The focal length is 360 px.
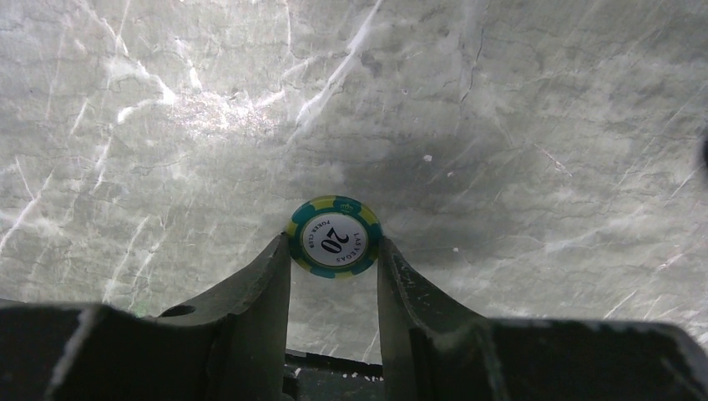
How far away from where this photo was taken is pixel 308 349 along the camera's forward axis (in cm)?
18.6

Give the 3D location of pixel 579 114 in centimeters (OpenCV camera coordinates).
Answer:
(7.9, -3.1, 12.4)

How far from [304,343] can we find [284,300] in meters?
0.082

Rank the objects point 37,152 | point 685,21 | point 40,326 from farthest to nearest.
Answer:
point 37,152, point 685,21, point 40,326

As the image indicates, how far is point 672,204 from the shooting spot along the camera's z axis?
0.463 feet

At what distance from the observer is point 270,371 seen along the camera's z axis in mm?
94

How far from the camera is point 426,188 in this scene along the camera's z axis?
139mm

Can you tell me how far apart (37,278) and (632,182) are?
0.259 meters

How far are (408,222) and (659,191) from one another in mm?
98

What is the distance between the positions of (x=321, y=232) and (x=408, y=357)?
0.084 metres

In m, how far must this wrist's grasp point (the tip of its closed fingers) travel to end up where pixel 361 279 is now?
0.024

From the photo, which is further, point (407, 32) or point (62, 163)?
point (62, 163)

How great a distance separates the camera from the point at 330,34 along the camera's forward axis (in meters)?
0.113

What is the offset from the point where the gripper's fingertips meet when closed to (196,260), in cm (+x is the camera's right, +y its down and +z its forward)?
(-6.3, 0.8, 0.9)

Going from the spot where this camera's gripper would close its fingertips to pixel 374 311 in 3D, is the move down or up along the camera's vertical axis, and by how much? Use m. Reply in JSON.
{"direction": "down", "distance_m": 0.034}

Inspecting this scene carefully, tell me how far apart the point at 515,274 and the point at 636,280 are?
5.5cm

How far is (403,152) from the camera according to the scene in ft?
0.434

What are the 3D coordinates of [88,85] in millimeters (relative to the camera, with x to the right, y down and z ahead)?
(-91, -40, 122)

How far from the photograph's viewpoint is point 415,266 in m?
0.158

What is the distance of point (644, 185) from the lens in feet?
0.450

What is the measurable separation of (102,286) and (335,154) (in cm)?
12.9

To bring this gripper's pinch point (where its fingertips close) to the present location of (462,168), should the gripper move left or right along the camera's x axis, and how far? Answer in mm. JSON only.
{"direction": "right", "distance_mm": 47}

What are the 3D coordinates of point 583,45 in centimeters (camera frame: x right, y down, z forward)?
(7.3, -5.0, 11.3)

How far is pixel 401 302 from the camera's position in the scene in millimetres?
81

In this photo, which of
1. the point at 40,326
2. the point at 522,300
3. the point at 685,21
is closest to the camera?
the point at 40,326

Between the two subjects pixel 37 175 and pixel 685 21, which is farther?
pixel 37 175
